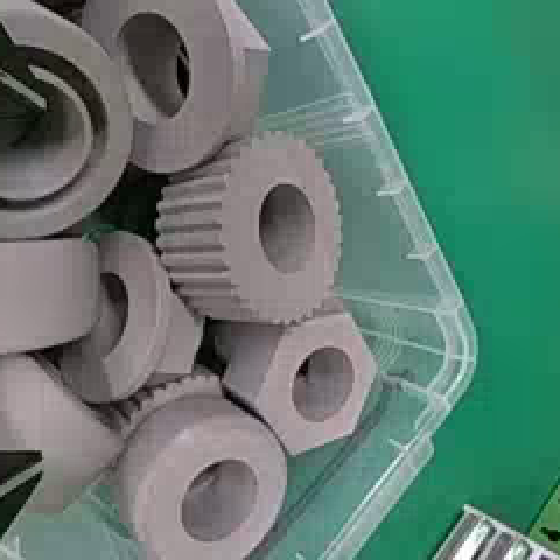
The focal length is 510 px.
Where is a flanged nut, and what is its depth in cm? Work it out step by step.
Location: (320, 379)
Opposite edges: (233, 393), (374, 376)
Size in the image = √((374 - 233)² + (393 - 376)²) = 142 px
Real size ≈ 9.8 cm
Depth = focal length · real size / size in the image = 510 · 9.8 / 142 = 35.2 cm
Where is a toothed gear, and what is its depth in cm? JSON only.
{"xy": [248, 211], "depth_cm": 25.5}
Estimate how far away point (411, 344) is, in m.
0.382
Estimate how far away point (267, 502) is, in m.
0.309
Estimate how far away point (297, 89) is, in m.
0.287
